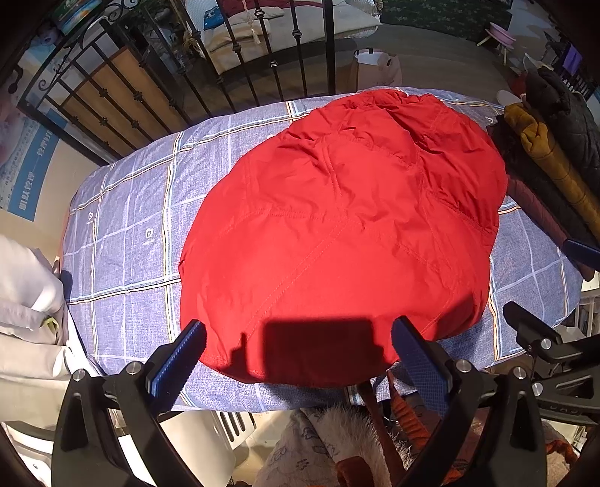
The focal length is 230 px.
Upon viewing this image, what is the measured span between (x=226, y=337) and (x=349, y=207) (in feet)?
0.539

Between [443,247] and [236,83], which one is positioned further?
[236,83]

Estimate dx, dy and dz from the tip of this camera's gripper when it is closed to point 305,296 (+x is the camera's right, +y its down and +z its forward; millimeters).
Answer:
(6, 1, 50)

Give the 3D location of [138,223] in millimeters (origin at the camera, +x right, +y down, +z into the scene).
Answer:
(-371, -64, 434)

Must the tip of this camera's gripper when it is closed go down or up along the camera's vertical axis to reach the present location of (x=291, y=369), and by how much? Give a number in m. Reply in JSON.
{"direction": "down", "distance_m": 0.063}

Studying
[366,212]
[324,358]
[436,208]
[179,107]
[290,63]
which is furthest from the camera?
[290,63]

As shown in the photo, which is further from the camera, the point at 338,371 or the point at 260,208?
the point at 260,208

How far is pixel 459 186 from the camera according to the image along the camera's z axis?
27.0 cm

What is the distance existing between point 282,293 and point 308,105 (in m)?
0.460

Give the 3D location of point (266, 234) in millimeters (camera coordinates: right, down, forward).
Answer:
(-31, -16, 216)

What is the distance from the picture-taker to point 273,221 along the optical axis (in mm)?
224

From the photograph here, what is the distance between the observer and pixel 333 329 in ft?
0.560

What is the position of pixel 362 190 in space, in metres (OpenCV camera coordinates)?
(0.065, -0.061, 0.221)

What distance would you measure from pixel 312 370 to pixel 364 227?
0.134 m

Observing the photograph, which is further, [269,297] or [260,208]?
[260,208]

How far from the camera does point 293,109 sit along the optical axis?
45.5 cm

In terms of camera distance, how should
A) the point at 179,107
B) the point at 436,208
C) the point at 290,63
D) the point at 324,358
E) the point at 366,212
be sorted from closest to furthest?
the point at 324,358, the point at 366,212, the point at 436,208, the point at 179,107, the point at 290,63

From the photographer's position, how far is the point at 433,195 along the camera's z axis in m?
0.289

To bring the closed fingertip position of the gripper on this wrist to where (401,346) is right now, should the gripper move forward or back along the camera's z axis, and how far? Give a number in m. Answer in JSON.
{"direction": "back", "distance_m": 0.036}

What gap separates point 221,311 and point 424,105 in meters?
0.379

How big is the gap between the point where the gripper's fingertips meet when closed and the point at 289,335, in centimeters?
5.4

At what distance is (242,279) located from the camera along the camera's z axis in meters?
0.197

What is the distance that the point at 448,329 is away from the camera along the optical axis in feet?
0.705

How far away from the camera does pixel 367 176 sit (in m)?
0.227

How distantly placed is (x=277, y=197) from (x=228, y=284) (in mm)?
107

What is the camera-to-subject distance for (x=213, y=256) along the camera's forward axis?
0.776 feet
